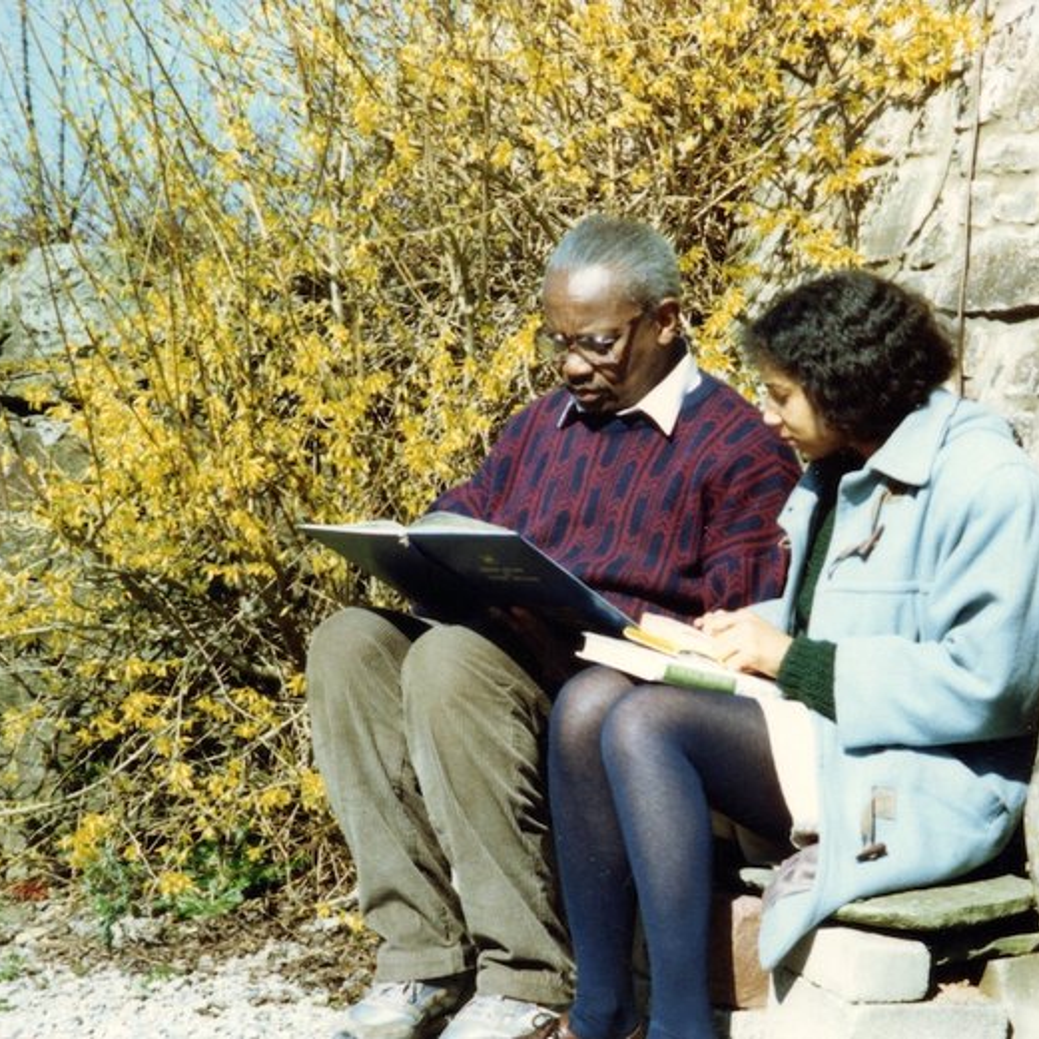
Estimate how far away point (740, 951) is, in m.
2.691
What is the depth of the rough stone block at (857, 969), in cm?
239.5
